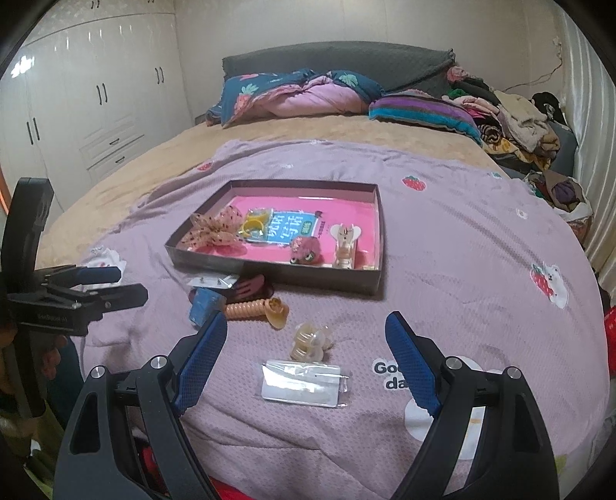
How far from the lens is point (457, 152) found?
68.3 centimetres

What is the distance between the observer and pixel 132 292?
0.141 m

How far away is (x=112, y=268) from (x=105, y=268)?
0.035 feet

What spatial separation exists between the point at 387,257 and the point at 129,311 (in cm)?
38.0

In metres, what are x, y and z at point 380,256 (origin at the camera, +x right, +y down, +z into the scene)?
(0.088, 0.004, 0.267)

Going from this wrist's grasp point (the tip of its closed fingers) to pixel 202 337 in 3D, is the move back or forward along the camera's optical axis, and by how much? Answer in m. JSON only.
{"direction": "back", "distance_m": 0.038}

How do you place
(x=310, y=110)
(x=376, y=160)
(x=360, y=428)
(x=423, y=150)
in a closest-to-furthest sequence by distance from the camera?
(x=360, y=428) → (x=376, y=160) → (x=423, y=150) → (x=310, y=110)

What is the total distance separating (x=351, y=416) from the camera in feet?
0.539

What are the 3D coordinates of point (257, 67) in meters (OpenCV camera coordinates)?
(-0.457, -1.745, 1.679)

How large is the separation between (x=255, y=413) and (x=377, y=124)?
3.895 feet

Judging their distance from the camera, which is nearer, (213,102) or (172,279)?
(172,279)

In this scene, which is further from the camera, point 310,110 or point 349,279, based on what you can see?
point 310,110

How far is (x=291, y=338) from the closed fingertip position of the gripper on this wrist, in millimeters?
122

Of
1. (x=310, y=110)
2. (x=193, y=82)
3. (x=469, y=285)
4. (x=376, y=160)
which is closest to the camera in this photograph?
(x=469, y=285)

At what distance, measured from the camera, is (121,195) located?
0.647 m

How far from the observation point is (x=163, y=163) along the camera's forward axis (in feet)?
2.825

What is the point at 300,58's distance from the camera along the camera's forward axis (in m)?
1.566

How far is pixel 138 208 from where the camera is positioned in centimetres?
48.2

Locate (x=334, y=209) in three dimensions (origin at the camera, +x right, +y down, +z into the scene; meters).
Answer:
(0.051, -0.078, 0.416)

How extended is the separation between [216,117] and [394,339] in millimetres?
1723

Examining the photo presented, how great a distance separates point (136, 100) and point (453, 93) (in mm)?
2897

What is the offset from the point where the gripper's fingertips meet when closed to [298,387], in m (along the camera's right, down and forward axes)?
(-0.008, 0.085, 0.059)

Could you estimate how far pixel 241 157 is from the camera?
65.5 centimetres

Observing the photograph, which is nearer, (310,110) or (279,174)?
(279,174)

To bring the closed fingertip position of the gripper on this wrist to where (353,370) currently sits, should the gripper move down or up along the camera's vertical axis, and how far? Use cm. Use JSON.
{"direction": "down", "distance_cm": 7.5}

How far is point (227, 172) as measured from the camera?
22.80 inches

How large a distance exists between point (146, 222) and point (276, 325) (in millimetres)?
414
